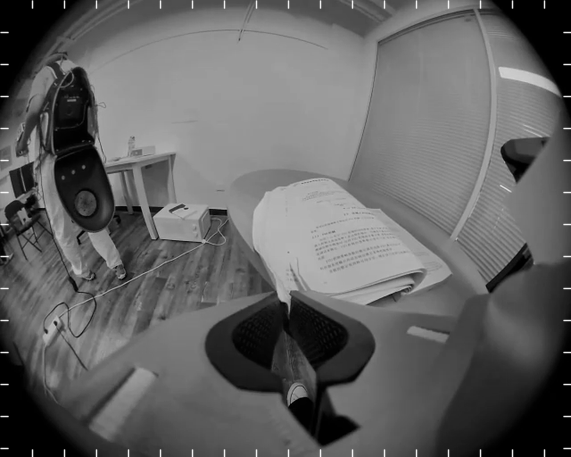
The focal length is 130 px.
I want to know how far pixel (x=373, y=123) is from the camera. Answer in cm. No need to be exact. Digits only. 95
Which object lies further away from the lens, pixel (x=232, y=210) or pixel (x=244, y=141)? pixel (x=244, y=141)
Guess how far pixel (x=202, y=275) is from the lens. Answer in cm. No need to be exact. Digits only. 89
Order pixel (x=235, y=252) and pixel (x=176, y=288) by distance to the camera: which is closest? pixel (x=176, y=288)
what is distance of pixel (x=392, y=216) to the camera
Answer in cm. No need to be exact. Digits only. 39
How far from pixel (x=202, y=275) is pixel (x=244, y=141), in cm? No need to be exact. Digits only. 133
